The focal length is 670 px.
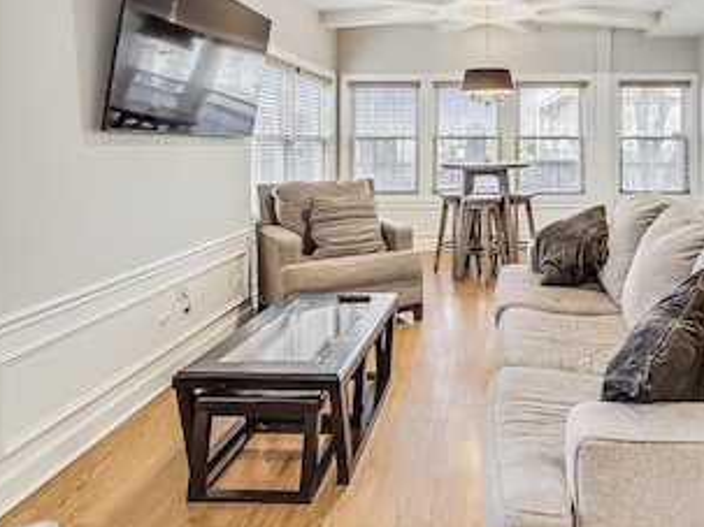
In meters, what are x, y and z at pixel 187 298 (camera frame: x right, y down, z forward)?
(-0.85, 0.17, 3.93)

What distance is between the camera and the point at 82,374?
302cm

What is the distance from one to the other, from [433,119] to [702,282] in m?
6.18

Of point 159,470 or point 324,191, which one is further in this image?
point 324,191

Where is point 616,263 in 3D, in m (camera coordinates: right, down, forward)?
(1.25, 0.00, 2.99)

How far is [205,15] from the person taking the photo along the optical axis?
140 inches

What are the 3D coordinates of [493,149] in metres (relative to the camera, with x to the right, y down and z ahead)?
(1.65, -1.32, 7.47)

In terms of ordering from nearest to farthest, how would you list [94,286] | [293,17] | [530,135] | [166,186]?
[94,286] → [166,186] → [293,17] → [530,135]

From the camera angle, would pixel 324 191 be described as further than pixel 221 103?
Yes

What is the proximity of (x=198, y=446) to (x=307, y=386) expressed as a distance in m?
0.43

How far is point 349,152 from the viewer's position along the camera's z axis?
7.71 meters

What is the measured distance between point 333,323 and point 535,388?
1.21 metres

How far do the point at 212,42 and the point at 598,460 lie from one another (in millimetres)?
3102

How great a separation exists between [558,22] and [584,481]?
258 inches

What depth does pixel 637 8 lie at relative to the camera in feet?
20.4

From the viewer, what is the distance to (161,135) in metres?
3.55

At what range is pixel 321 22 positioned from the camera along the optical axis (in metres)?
6.94

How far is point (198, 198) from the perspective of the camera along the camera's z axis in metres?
4.06

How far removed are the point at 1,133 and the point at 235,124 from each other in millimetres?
1881

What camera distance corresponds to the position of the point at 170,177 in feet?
12.2

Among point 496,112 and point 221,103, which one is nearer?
point 221,103

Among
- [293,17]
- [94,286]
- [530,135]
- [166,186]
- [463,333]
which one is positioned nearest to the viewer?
[94,286]

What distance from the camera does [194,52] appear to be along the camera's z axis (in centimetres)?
355
